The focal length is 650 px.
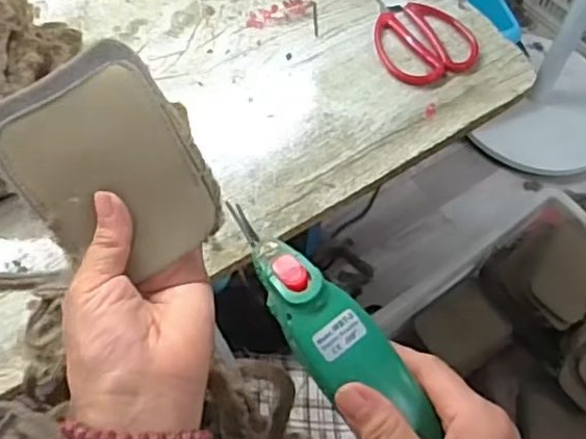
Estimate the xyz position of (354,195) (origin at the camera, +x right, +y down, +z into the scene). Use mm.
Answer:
(53, -23, 546)

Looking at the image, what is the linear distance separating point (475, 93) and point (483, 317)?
420 mm

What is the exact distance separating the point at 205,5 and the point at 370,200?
58.5 centimetres

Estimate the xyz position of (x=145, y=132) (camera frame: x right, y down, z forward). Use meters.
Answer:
(-0.082, -0.050, 0.363)

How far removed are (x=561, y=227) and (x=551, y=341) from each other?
0.16 m

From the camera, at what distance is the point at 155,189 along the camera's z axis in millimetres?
368

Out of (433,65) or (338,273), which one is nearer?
(433,65)

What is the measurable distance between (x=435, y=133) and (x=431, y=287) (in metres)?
0.40

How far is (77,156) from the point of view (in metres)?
0.36

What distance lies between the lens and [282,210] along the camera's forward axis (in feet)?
1.76

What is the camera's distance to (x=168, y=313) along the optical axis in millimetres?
353

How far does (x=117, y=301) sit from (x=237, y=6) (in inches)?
16.16

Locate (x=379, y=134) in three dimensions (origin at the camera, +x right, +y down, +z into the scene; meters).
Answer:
(0.079, -0.078, 0.575)

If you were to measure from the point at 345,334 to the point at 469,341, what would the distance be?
2.069ft

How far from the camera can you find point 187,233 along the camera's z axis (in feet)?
1.21

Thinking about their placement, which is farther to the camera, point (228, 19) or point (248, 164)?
point (228, 19)

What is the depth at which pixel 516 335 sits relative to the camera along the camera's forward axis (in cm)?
95.6

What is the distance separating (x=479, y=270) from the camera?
97.8cm

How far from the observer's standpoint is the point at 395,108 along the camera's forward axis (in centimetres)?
59.1

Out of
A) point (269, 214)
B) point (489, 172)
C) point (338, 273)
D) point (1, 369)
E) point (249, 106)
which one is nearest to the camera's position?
point (1, 369)

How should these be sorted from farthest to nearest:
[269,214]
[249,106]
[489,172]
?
1. [489,172]
2. [249,106]
3. [269,214]

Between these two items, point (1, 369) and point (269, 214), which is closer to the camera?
point (1, 369)

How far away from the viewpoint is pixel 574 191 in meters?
1.24
